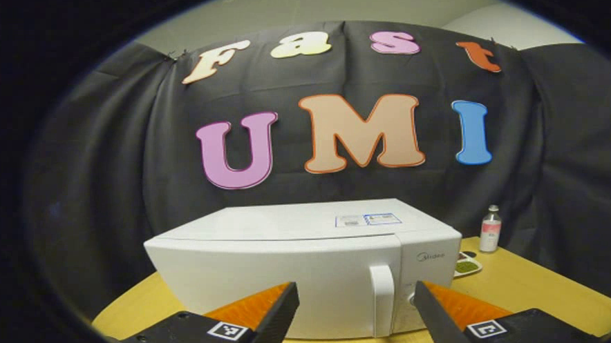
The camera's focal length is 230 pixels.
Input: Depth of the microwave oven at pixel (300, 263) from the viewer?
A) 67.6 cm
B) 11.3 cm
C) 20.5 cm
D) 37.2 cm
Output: C
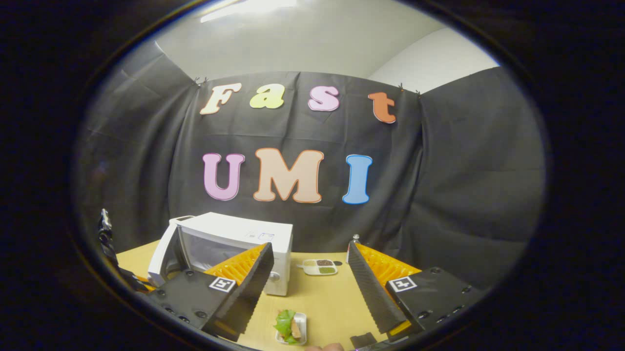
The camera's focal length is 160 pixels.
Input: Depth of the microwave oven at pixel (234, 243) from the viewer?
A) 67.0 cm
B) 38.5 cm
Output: B
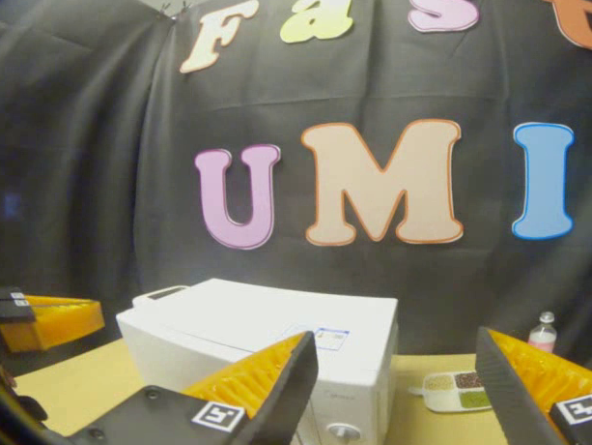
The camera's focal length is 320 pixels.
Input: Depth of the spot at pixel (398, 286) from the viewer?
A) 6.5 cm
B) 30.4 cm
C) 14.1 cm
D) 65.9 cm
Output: D
